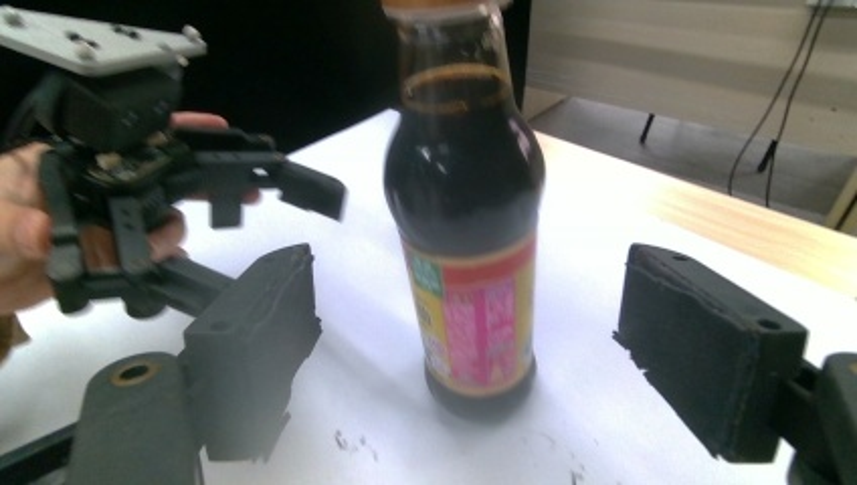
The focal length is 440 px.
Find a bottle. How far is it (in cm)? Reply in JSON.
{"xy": [465, 221], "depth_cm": 16.0}
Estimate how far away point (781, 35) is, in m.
1.089
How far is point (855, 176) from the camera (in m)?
1.165
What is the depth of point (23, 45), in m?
0.160
